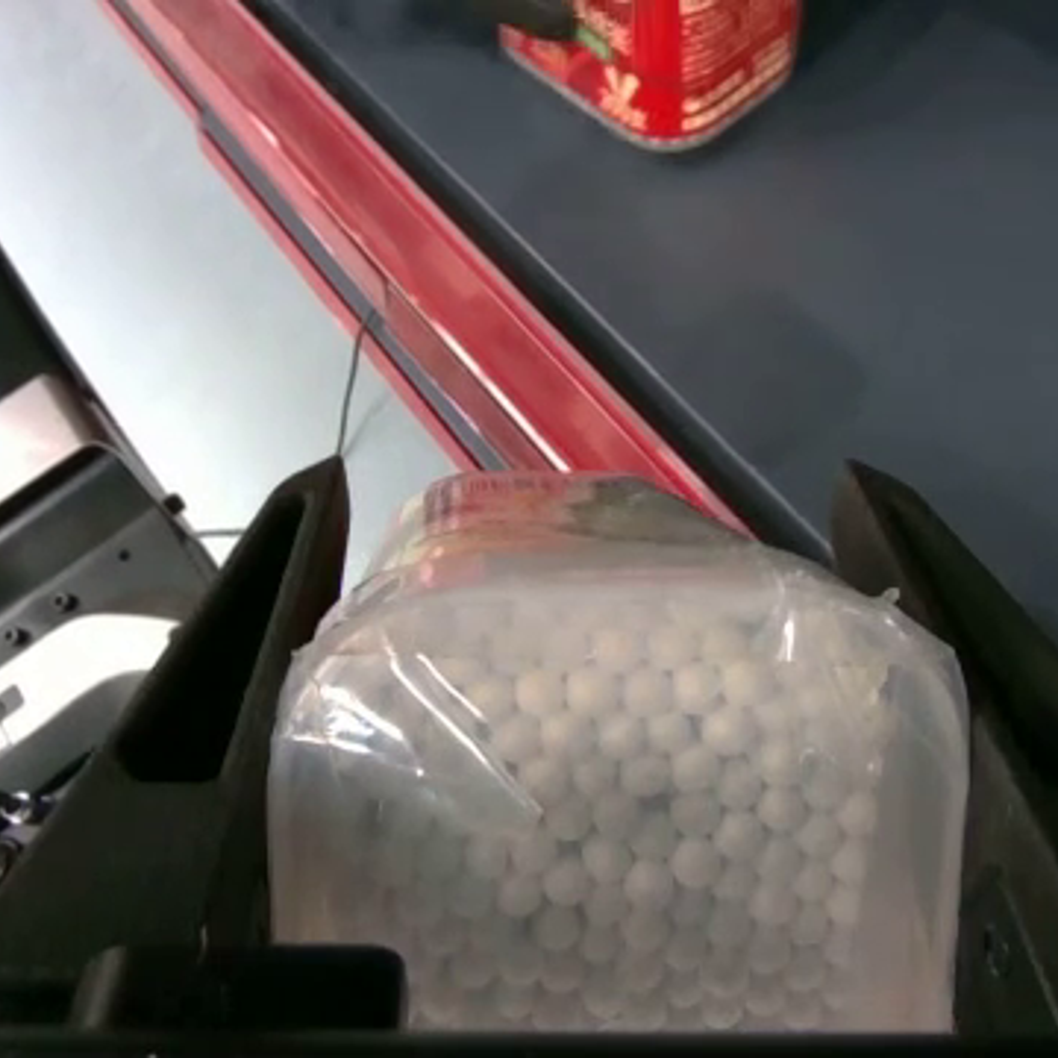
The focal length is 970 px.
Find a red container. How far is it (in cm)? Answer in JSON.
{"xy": [700, 57], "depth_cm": 22.9}
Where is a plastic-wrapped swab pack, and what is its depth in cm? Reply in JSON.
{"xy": [621, 733], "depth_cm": 8.8}
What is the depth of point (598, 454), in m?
0.255
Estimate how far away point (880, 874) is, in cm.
8.9
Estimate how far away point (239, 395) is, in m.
1.453
